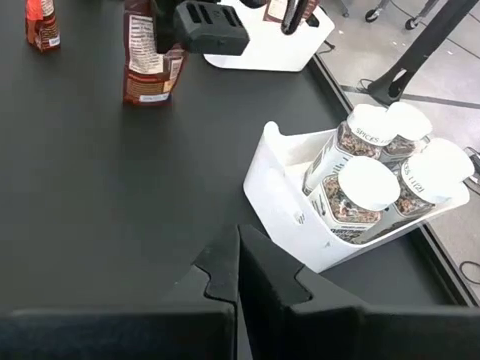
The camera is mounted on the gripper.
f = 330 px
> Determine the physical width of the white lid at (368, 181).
4.4 centimeters
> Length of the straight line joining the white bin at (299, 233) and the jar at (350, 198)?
5.5 centimeters
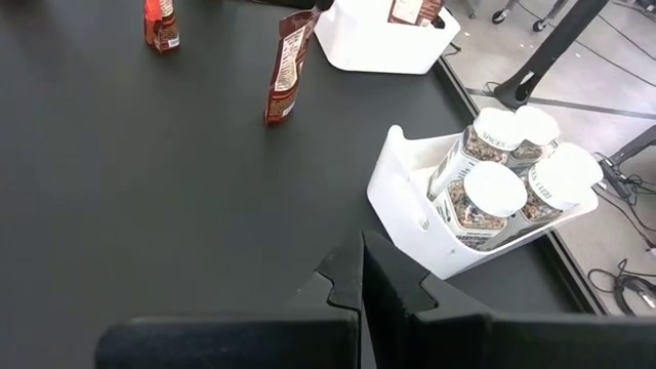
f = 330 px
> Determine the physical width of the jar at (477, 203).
6.3 centimeters
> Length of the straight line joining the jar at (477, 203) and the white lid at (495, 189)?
1.8 centimeters
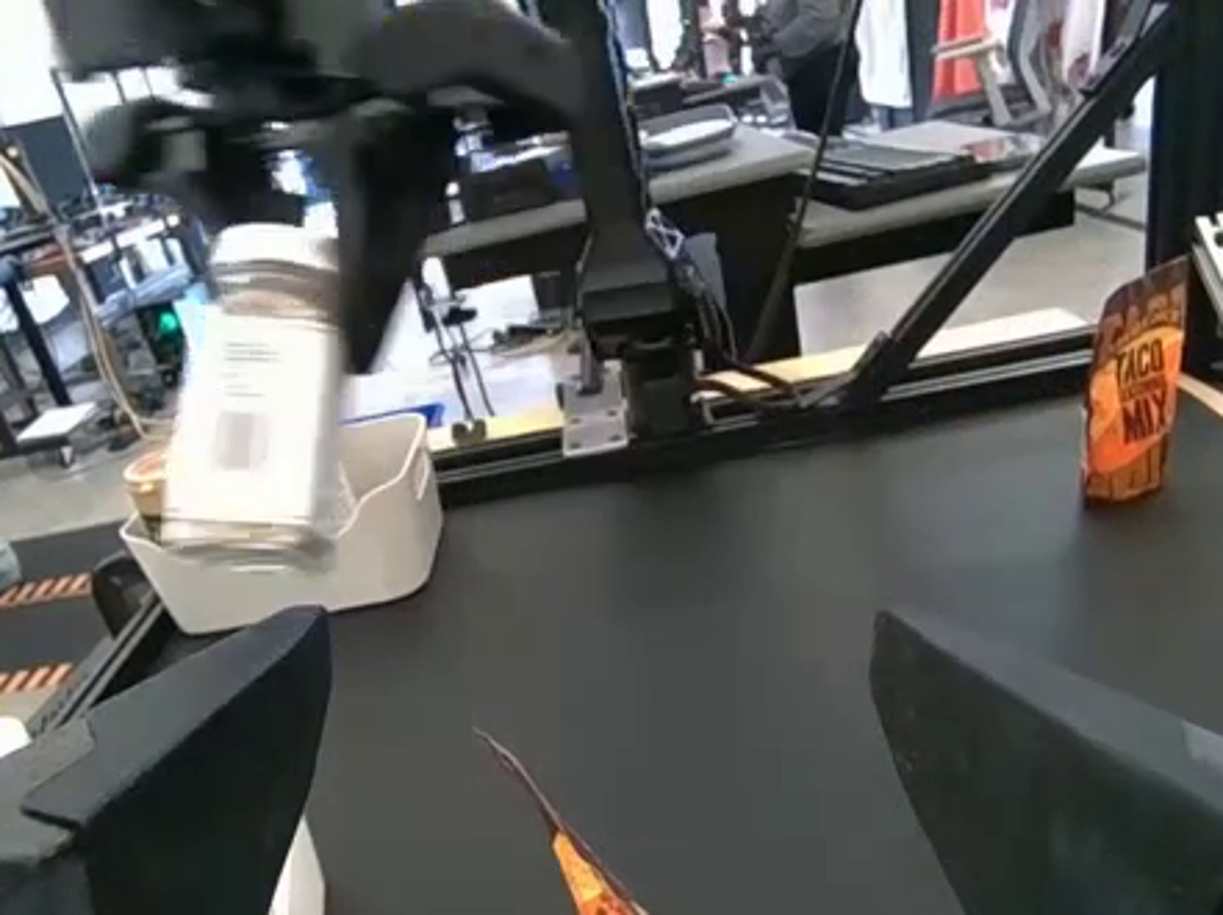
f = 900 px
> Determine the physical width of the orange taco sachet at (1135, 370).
4.6 centimeters
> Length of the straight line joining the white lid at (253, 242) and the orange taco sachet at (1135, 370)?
45.3 centimeters
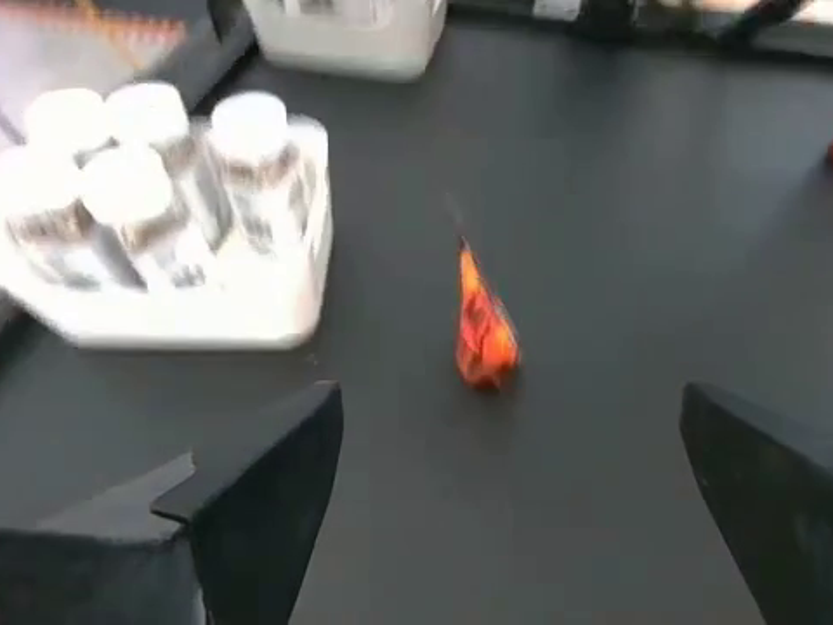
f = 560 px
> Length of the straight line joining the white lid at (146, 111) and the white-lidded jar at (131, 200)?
7.5 centimeters
